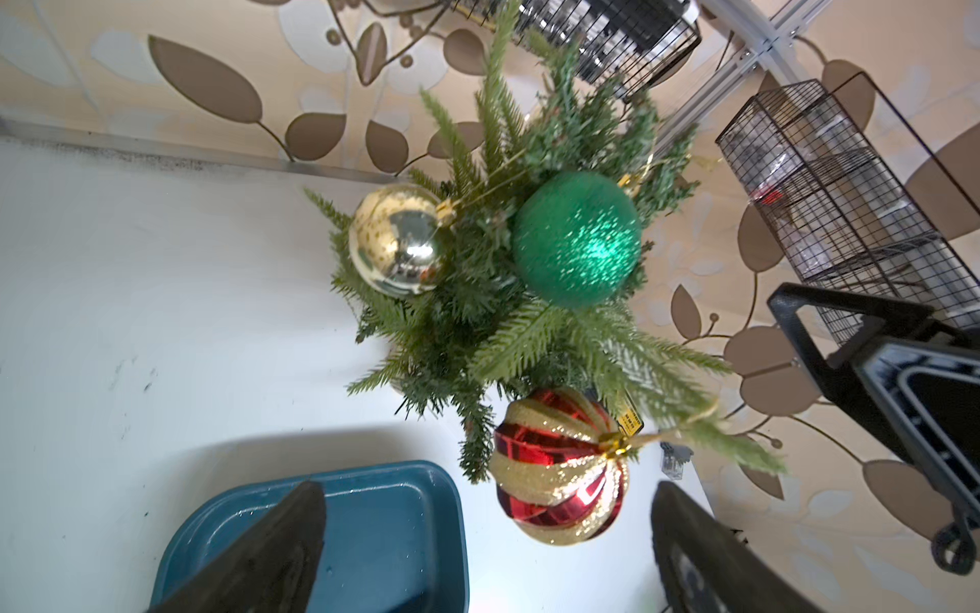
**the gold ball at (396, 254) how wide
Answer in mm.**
44 mm

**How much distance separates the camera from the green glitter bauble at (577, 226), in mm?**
139 mm

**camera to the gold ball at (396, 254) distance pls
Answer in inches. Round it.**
7 in

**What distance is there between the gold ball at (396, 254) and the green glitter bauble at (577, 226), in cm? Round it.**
9 cm

